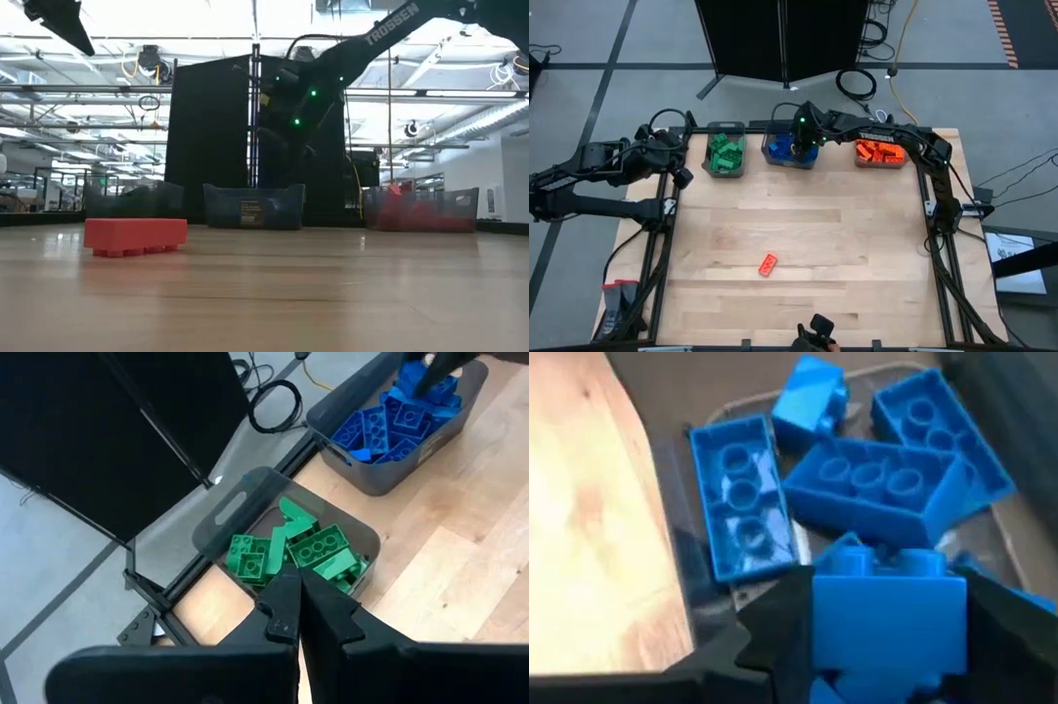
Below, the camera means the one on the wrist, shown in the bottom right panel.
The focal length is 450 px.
The Euclidean distance from the loose blue blocks at <879, 483> to the blue block at <886, 617> measures three inches.
At full length, the loose blue blocks at <879, 483> measures close to three inches.
From the camera's viewpoint, the farther of the blue block at <886, 617> and the loose blue blocks at <879, 483> is the loose blue blocks.
